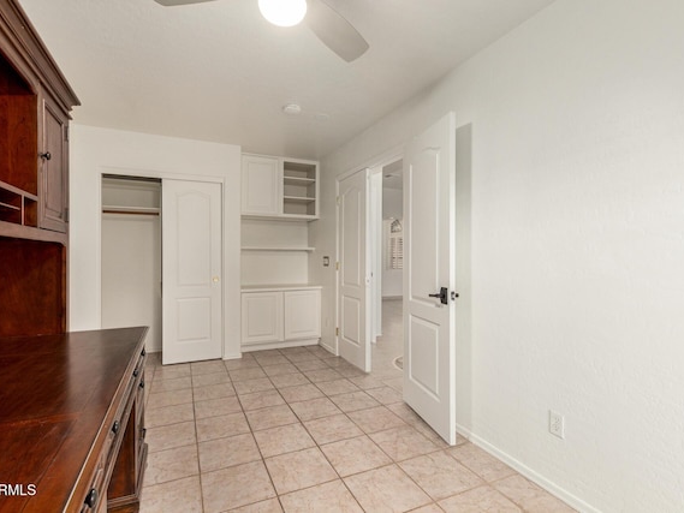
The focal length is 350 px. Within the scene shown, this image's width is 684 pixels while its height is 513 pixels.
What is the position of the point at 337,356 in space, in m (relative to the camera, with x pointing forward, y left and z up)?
(4.20, 0.06, -1.20)

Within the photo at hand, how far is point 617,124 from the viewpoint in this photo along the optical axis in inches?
61.2

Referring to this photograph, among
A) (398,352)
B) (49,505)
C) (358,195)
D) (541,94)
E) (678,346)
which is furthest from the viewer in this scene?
(398,352)

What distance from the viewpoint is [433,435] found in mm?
2374

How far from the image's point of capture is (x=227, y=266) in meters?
4.02

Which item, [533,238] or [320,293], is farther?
[320,293]

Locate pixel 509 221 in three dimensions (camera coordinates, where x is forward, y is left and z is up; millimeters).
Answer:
(2035, -962, 201)

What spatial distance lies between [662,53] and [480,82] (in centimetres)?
94

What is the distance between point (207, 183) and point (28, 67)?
242 centimetres

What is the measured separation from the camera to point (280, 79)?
254 centimetres

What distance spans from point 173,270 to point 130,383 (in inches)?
101

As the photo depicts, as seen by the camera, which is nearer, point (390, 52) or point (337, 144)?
point (390, 52)

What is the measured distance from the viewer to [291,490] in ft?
5.93

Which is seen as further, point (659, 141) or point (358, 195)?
point (358, 195)

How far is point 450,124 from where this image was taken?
2.19 meters

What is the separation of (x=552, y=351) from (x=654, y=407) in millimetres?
435

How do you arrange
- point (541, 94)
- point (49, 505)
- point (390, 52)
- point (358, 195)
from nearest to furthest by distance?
point (49, 505) → point (541, 94) → point (390, 52) → point (358, 195)

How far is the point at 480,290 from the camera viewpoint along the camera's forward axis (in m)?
2.22

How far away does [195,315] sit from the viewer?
12.9ft

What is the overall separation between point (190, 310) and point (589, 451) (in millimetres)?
3646

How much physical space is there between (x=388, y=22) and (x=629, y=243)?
5.30 feet

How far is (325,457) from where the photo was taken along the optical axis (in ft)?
6.93

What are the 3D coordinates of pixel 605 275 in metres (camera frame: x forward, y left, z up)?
(1.60, -1.18, -0.09)
